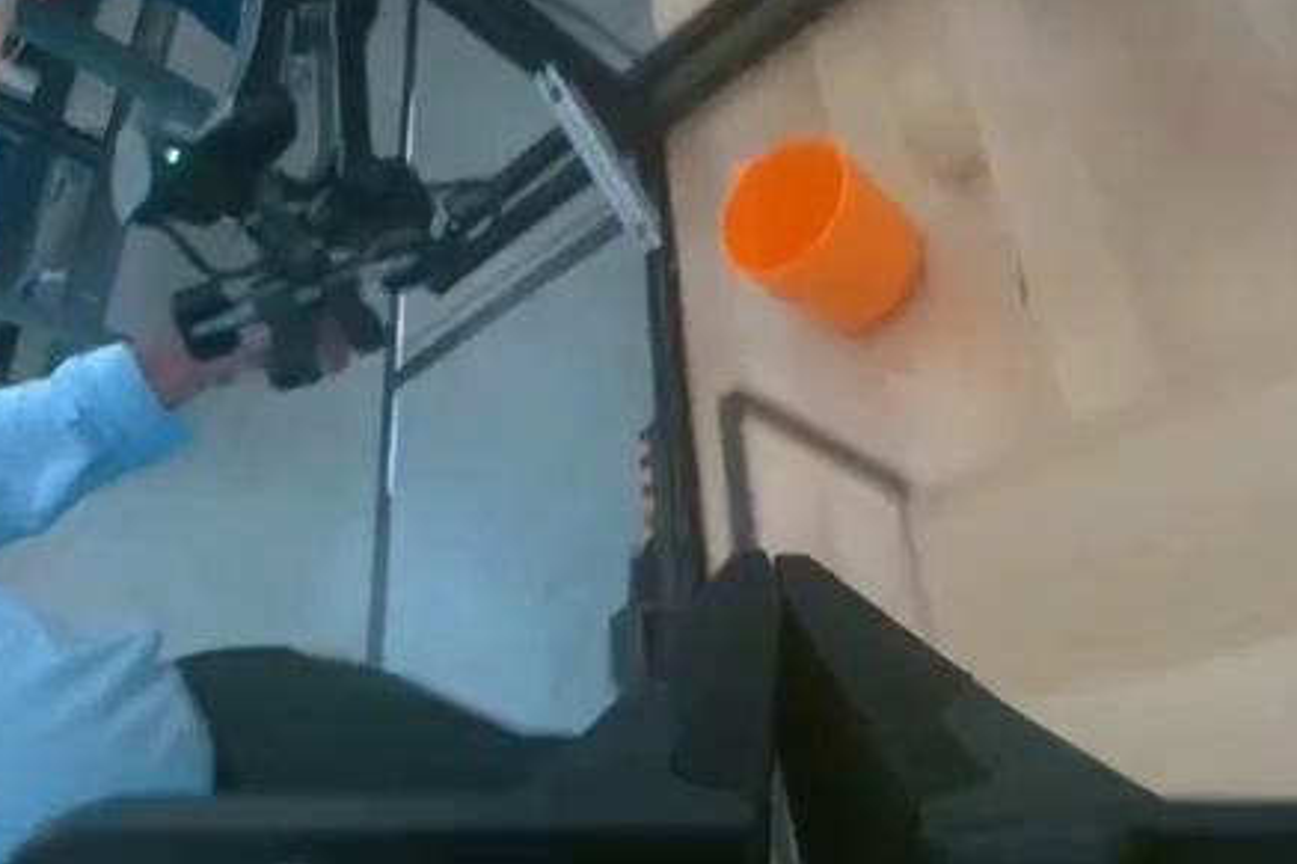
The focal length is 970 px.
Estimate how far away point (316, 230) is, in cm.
74.7
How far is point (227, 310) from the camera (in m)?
0.720
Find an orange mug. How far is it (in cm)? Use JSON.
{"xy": [832, 227], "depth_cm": 49.8}
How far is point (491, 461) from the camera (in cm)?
243.5
